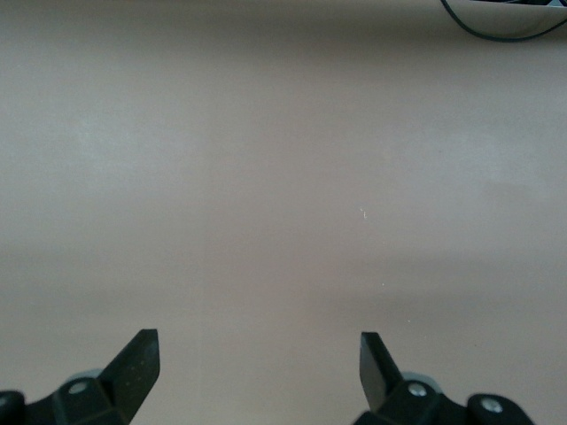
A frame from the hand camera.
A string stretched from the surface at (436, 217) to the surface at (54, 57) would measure 26.1 inches.
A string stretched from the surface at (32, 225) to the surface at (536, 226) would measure 32.8 inches.
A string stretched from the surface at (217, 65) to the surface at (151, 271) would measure 13.7 inches.
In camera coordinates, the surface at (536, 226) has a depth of 22.6 inches.
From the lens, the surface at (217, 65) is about 21.3 inches away.
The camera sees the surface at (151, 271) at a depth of 22.0 inches.
